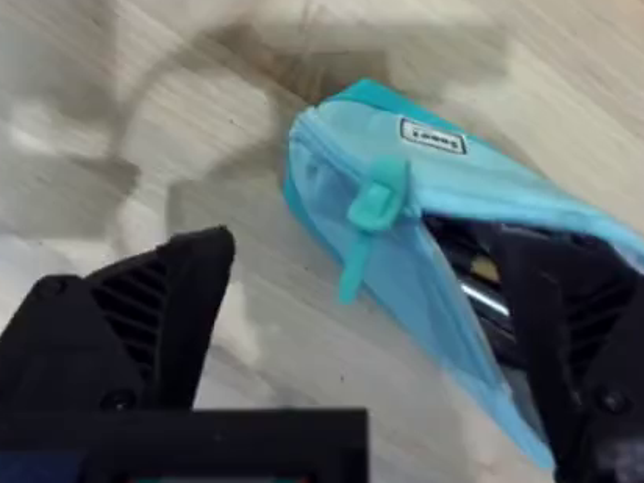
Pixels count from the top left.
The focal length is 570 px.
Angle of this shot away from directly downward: 15°
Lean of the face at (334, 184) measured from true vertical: 24°
